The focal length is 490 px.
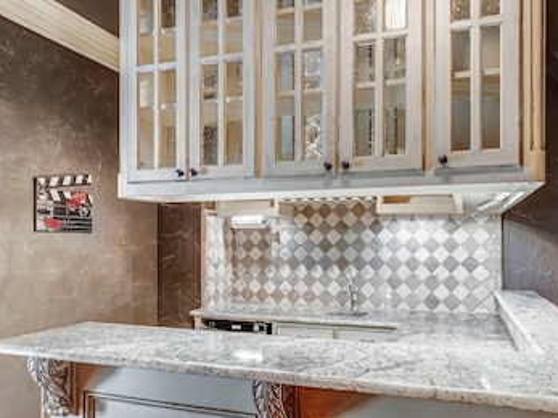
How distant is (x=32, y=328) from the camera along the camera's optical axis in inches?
119

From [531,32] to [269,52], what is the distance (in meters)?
0.94

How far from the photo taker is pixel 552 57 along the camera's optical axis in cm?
283

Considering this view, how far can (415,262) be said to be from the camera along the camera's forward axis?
3.54 meters

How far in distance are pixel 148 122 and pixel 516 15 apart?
1.50m

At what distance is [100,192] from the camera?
11.8 feet

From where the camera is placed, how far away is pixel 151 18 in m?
2.21

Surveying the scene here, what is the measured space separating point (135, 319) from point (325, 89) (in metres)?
2.77

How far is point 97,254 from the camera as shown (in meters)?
3.54

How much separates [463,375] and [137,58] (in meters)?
1.82

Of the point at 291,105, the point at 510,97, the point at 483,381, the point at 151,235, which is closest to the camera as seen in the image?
the point at 483,381

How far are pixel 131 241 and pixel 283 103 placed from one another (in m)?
2.35

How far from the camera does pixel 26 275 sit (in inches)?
119

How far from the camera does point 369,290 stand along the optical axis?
12.0 ft

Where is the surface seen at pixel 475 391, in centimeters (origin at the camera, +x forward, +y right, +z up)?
(104, 44, -41)

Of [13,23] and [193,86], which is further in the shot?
[13,23]

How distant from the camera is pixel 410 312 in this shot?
11.4 ft

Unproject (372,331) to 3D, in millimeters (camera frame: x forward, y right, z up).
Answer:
(3065, 608, -798)

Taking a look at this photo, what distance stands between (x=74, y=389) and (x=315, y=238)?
7.79 ft

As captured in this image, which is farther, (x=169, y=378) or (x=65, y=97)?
(x=65, y=97)

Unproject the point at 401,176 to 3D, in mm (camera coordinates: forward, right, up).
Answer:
(1725, 441, 116)

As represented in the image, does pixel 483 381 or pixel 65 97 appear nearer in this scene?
pixel 483 381

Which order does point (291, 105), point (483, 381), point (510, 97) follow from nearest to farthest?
1. point (483, 381)
2. point (510, 97)
3. point (291, 105)
